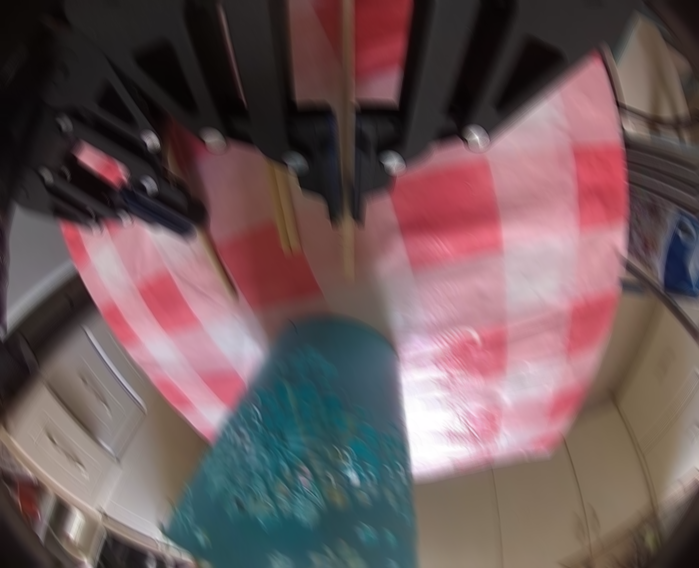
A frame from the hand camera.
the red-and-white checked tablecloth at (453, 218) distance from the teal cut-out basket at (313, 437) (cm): 12.6
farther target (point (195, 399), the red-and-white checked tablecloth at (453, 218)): point (195, 399)
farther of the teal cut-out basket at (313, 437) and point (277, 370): point (277, 370)
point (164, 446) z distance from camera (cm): 65.0
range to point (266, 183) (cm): 13.8
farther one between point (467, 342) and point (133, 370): point (133, 370)
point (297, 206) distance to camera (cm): 14.3
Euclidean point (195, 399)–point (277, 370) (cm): 21.1
